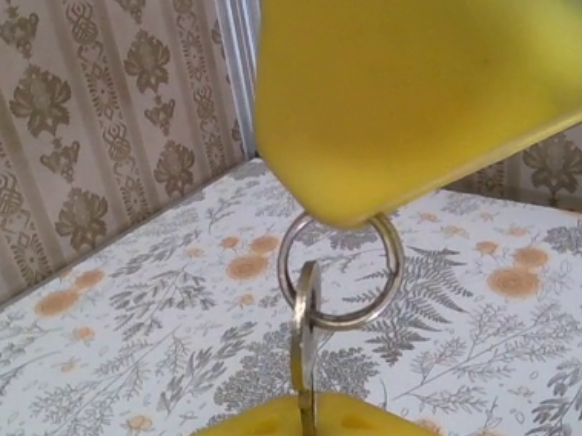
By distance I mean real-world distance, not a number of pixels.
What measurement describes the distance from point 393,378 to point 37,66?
1.494ft

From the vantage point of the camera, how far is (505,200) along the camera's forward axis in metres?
0.611

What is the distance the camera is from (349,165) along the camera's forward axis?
0.201 ft

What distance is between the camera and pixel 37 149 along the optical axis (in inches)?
24.08

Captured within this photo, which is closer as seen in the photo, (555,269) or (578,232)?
(555,269)

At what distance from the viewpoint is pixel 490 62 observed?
0.146ft

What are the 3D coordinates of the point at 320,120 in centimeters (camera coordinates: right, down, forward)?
(0.3, -1.0, 6.1)

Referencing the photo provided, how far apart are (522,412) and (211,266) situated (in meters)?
0.313

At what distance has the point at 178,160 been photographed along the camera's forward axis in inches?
30.11

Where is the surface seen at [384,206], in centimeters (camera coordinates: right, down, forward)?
(1.0, -0.1, 6.2)

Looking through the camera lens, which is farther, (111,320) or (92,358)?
(111,320)

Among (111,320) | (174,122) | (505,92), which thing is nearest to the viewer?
(505,92)

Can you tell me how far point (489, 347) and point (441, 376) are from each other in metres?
0.046

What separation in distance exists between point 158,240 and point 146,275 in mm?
70

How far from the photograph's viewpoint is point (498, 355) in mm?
419

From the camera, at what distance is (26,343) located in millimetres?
514

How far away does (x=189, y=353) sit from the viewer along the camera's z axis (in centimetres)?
47.0
